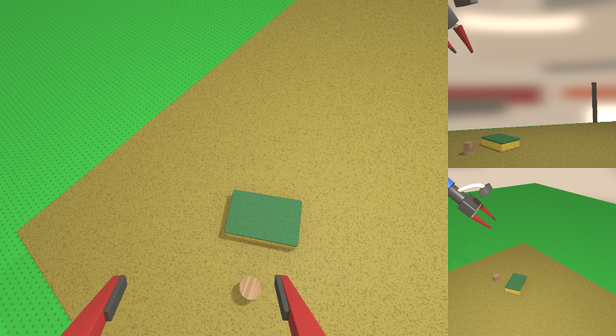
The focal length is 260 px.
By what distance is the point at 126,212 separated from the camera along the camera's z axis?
1.428 ft

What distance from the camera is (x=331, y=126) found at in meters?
0.471

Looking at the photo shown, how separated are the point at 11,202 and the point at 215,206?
1.421 meters

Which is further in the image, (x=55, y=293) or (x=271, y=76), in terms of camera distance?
(x=271, y=76)

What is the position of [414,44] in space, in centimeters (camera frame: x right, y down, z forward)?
(40.5, -26.2, 54.1)

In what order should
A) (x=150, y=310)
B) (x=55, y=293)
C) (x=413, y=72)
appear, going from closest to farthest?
(x=150, y=310)
(x=55, y=293)
(x=413, y=72)

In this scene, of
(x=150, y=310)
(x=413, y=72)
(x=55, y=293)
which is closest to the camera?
(x=150, y=310)

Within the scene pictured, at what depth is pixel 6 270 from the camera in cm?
116.6

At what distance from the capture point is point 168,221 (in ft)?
1.381

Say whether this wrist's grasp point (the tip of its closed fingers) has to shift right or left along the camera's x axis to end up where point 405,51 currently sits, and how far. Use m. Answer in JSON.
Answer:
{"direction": "right", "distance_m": 0.391}

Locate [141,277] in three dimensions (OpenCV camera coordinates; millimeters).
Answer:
(-124, 165, 385)

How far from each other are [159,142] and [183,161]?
0.220 ft

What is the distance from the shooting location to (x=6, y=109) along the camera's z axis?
1.645m

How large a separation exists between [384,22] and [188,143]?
528mm

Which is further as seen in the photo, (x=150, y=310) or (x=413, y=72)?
(x=413, y=72)

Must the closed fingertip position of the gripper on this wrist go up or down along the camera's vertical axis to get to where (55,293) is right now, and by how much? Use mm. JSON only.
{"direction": "down", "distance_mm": 139}

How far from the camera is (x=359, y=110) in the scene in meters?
0.480

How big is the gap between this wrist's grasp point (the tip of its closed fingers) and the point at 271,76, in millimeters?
503

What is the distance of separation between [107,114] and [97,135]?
15.3cm

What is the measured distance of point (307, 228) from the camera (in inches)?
15.45

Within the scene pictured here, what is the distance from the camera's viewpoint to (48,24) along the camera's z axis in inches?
80.13

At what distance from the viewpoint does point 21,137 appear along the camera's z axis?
4.989ft

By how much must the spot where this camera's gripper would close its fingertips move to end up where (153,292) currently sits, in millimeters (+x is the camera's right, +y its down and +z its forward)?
(-93, 131, 258)

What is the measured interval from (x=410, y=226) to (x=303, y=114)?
0.253 metres

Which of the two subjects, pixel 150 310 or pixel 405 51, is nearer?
pixel 150 310

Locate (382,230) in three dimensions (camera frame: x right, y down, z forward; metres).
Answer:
(0.235, 0.092, 0.380)

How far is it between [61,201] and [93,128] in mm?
1175
